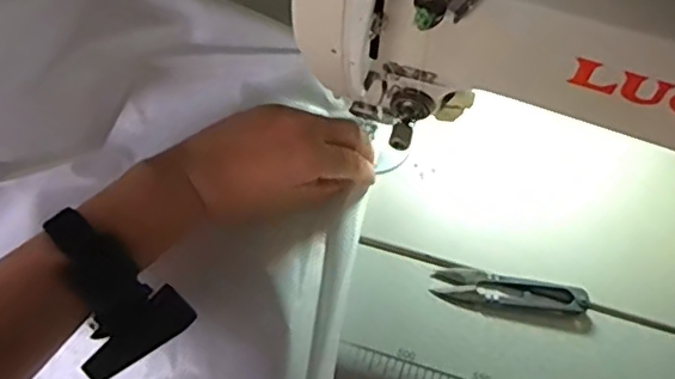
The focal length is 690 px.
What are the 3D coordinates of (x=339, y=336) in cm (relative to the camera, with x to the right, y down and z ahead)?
(0.2, 9.9, 46.7)

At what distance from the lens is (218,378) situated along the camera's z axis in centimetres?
46.4

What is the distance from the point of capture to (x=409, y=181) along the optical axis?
527mm

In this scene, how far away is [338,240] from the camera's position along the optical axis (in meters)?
0.49

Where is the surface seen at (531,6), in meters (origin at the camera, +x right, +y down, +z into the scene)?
(0.092, -0.087, 0.328)

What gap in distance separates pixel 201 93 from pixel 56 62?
12.1 centimetres

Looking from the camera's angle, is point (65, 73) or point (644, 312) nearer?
point (65, 73)

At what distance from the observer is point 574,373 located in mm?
464

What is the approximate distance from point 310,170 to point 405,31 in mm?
119

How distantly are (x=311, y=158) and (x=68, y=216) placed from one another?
0.497 feet

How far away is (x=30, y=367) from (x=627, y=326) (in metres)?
0.38

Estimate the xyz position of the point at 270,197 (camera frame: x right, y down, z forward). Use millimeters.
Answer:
(-43, 5, 440)

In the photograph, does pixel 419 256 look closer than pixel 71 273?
No

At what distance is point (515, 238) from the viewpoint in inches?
20.09

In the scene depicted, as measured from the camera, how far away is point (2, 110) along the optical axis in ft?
1.26

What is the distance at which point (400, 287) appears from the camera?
19.23 inches

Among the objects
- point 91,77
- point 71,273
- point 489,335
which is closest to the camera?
point 71,273

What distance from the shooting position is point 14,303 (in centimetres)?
36.9

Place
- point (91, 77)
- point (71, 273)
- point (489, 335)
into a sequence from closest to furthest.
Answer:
point (71, 273), point (91, 77), point (489, 335)

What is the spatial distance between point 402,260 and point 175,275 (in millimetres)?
161

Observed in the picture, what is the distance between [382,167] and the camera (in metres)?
0.53

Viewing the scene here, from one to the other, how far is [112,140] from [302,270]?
0.16 metres

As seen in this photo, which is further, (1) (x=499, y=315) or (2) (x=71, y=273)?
(1) (x=499, y=315)
